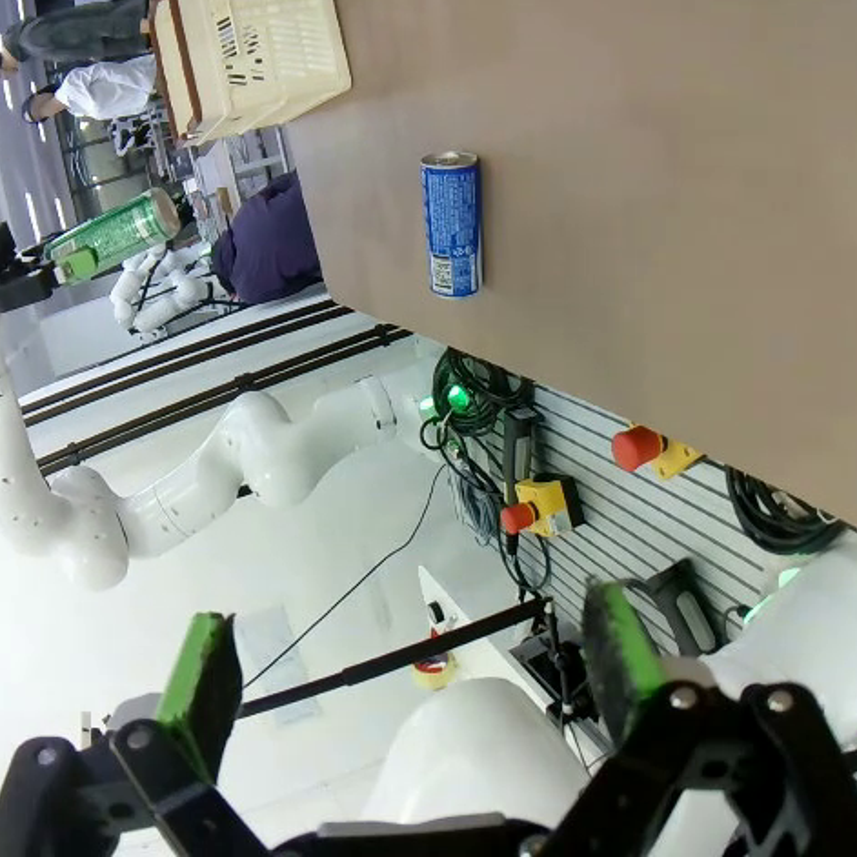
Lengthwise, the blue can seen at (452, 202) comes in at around 14.1 cm.
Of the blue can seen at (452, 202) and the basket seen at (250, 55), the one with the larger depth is the basket.
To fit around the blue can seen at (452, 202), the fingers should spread 5.1 cm.
